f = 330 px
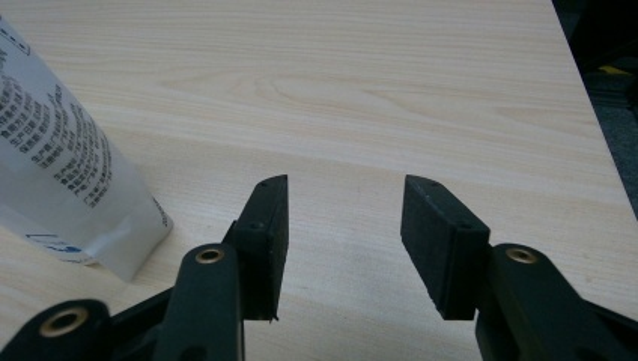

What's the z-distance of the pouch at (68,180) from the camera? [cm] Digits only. 10.9
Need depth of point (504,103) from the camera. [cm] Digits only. 21.4
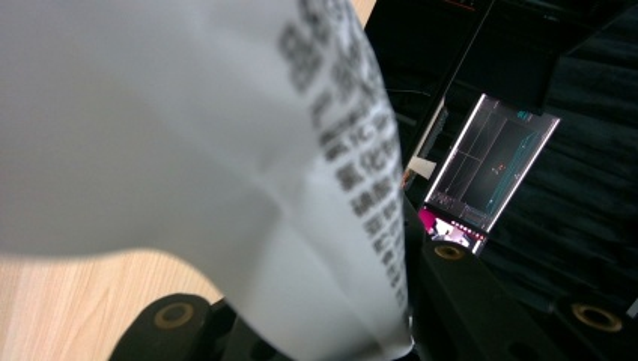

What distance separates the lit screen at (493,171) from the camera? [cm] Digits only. 141.8
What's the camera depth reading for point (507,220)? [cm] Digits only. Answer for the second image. 221.9
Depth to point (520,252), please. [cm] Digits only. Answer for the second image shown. 225.4
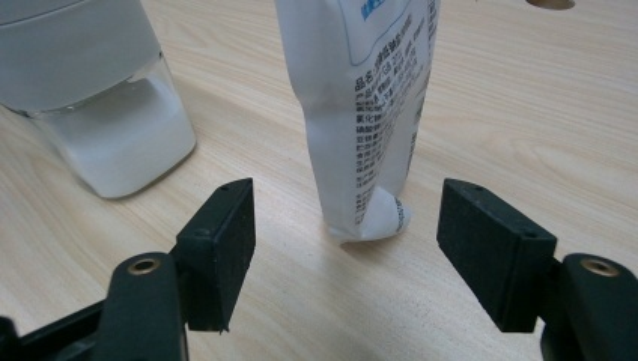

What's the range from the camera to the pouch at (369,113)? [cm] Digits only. 8.2
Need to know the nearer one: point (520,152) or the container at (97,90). container at (97,90)
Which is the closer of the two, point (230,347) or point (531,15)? point (230,347)
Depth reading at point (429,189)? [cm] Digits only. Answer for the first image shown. 9.1
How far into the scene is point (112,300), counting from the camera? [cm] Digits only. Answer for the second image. 29.0
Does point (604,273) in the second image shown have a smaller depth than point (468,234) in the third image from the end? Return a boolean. false
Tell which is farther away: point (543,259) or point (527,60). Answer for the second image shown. point (543,259)
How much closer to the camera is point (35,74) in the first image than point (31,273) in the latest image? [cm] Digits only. 5.5
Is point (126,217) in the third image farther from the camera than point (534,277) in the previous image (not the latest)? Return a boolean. false
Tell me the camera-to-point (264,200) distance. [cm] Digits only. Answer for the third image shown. 18.9
